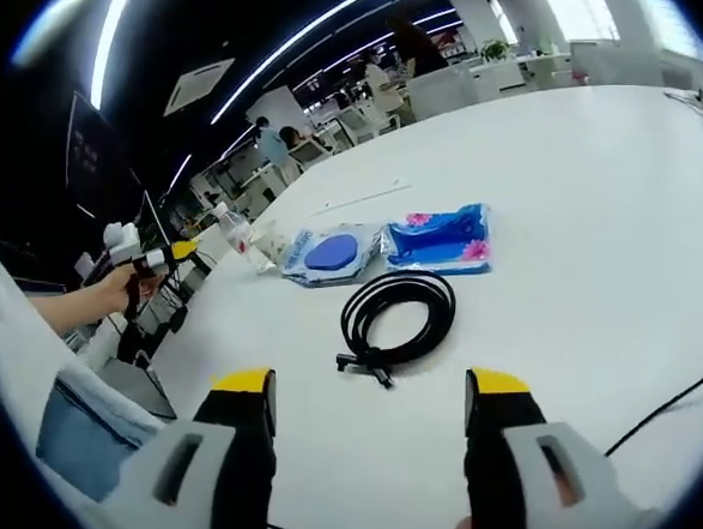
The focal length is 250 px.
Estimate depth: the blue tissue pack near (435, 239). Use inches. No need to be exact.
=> 11 in
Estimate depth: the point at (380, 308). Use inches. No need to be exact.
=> 11 in
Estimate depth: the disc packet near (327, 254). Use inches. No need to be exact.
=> 16 in
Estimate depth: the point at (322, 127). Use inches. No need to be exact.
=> 135 in
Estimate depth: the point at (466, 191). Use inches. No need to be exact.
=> 14 in
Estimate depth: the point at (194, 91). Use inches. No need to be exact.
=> 94 in
